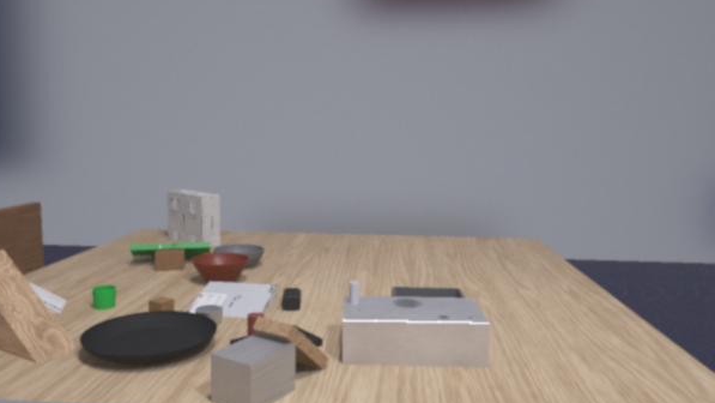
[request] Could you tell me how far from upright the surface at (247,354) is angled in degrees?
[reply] 90
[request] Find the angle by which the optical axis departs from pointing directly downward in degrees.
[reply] 83
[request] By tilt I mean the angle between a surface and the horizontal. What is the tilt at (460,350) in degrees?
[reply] 90
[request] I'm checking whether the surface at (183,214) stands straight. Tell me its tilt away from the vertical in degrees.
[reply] 0
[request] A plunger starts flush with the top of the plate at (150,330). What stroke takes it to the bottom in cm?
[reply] 1.5
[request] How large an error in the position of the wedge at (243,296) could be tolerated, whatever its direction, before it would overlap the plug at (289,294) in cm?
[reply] 1.3
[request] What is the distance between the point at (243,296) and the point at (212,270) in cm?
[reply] 10.1
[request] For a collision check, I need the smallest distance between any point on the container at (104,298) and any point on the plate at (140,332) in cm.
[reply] 9.8
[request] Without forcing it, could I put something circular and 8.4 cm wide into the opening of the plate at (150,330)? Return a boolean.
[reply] True
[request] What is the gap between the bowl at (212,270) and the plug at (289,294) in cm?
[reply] 10.1
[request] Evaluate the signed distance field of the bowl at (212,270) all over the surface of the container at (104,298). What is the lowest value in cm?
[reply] 12.9
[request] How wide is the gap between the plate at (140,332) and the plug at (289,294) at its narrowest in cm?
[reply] 11.8
